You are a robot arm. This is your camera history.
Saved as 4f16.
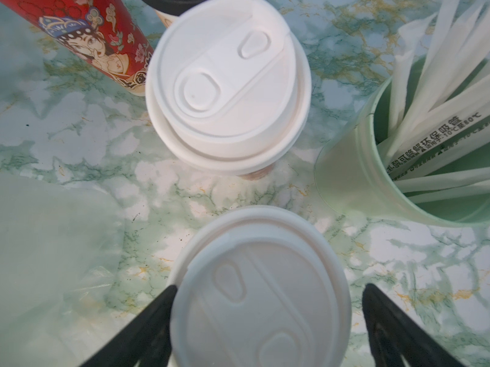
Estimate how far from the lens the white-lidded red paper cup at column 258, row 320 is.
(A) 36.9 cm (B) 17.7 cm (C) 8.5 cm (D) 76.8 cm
C
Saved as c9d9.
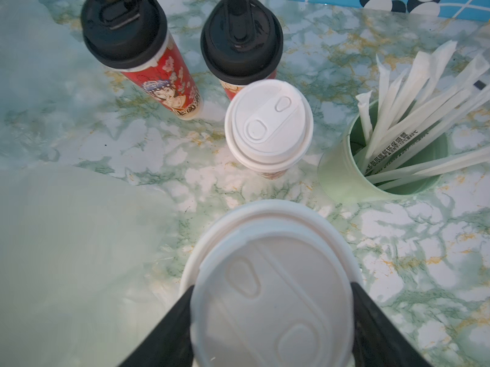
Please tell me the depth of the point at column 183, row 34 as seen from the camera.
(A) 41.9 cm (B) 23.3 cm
A
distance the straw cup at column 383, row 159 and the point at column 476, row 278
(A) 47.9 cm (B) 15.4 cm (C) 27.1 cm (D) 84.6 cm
C
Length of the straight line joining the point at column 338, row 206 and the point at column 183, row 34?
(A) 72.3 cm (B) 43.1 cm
B
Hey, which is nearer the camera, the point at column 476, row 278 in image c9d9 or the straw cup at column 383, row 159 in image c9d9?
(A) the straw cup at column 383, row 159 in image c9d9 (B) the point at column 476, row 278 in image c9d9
A
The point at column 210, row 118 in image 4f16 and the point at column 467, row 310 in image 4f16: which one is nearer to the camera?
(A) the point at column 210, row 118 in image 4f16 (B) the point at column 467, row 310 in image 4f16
A
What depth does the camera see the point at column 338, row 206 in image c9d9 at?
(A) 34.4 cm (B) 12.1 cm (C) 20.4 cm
A
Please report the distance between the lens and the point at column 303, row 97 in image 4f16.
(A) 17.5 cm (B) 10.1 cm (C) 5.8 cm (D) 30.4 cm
B
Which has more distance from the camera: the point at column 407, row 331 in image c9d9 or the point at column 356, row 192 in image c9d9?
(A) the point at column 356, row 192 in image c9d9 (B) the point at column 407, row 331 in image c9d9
B
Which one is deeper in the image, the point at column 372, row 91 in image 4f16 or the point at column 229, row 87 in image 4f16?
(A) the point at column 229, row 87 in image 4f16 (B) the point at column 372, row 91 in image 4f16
B
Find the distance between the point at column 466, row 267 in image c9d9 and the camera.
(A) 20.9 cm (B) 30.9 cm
B
